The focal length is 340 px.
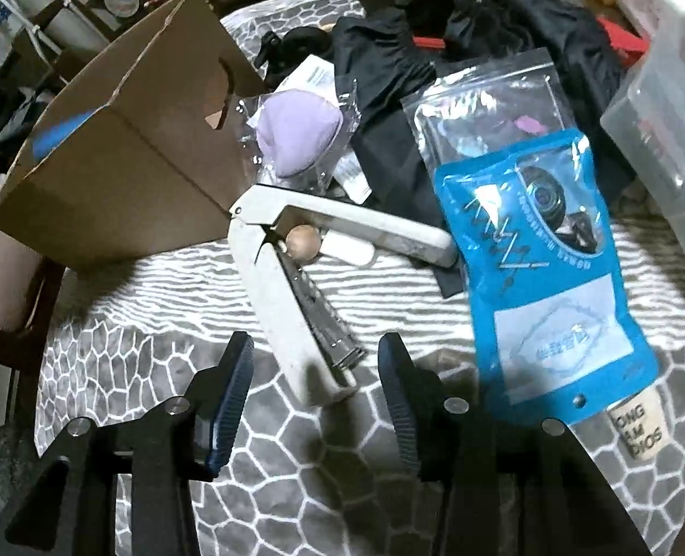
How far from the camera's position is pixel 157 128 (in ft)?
0.547

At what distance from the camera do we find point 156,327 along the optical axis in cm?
26.1

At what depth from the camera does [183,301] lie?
26.1cm

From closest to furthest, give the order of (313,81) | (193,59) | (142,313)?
(193,59), (313,81), (142,313)

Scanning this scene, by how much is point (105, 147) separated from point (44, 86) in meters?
1.021

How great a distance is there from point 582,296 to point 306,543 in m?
0.214

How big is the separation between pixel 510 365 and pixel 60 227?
0.368 m

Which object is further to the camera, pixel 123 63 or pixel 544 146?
pixel 123 63

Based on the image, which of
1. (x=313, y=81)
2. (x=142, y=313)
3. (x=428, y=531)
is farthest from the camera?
(x=142, y=313)

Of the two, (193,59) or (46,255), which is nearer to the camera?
(193,59)

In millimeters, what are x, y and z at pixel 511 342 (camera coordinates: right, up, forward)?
(92, -36, 166)

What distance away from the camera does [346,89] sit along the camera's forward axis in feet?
0.625

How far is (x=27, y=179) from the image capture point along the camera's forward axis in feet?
0.524

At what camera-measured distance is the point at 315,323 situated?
7.44 inches

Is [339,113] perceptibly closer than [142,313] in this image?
Yes

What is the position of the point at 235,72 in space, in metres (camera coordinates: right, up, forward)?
(-0.092, 0.182, 0.251)

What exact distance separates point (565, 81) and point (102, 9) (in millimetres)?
2086

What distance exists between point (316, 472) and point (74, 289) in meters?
0.372

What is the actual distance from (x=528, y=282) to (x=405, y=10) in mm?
261

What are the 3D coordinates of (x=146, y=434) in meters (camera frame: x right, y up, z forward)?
(-0.043, -0.036, 0.061)

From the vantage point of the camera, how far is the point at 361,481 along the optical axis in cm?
17.1

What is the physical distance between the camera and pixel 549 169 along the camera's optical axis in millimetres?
154

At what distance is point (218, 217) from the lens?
240 millimetres
